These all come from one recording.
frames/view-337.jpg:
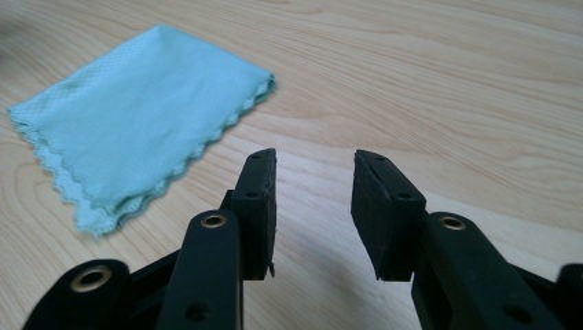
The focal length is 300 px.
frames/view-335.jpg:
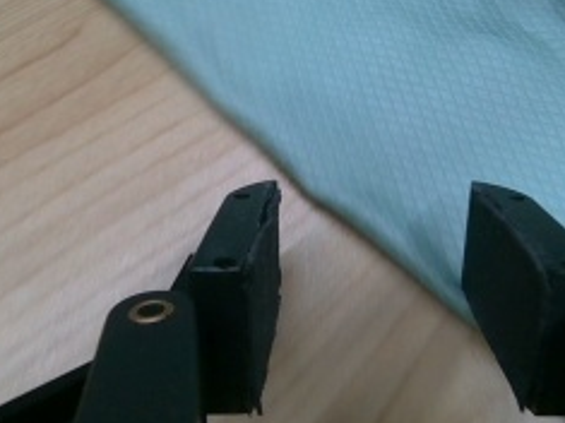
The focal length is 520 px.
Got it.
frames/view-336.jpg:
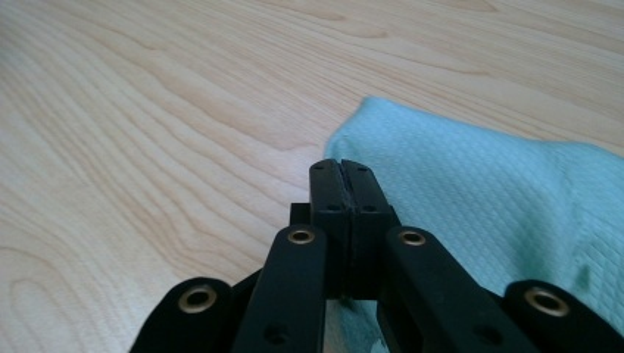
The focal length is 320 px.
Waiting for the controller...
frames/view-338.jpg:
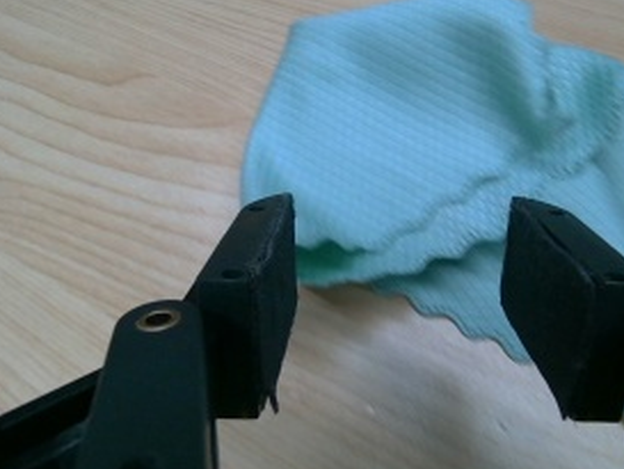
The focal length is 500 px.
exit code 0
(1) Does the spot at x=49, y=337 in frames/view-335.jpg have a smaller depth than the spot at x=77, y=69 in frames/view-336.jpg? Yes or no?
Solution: Yes.
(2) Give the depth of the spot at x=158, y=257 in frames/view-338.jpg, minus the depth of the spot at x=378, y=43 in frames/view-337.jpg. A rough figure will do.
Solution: -0.06 m.
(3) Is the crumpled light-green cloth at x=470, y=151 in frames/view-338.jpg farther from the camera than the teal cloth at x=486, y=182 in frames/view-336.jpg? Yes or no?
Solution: Yes.
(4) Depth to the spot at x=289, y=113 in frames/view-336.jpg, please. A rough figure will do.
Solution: 0.17 m.
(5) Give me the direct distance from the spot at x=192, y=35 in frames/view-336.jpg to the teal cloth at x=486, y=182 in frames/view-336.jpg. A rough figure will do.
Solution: 0.20 m.
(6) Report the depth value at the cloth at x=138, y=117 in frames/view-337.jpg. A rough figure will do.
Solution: 0.18 m.
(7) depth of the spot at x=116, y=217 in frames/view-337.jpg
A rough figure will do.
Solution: 0.14 m.
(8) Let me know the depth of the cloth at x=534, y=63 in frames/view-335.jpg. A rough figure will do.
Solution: 0.13 m.
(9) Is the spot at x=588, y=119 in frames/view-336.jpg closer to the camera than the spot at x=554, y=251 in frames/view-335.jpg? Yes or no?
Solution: No.
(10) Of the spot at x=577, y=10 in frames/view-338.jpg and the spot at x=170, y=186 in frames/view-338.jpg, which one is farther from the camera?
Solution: The spot at x=577, y=10 in frames/view-338.jpg.
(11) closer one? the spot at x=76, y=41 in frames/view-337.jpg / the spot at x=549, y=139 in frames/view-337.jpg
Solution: The spot at x=549, y=139 in frames/view-337.jpg.
